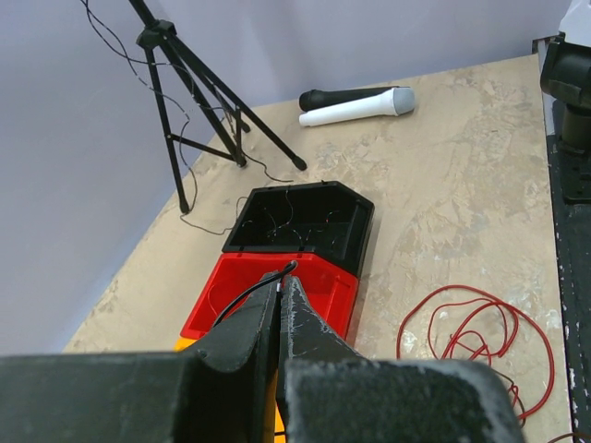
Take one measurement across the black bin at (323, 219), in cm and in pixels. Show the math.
Physical size ≈ 18.3 cm
Edges: (242, 209), (368, 232)
Apparent size = √((368 − 242)² + (232 − 209)²) = 128 px
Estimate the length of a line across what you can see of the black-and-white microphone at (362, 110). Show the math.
Physical size ≈ 22.2 cm
Edges: (306, 126), (414, 96)
Apparent size = √((414 − 306)² + (126 − 96)²) = 112 px
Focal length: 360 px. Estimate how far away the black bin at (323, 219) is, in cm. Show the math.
Depth = focal length × physical size / apparent size = 360 × 18.3 / 128 = 51.5 cm
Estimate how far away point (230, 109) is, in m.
0.76
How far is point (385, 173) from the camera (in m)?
0.58
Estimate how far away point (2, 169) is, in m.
0.57
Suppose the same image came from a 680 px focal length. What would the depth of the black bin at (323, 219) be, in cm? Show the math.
Depth = focal length × physical size / apparent size = 680 × 18.3 / 128 = 97.2 cm
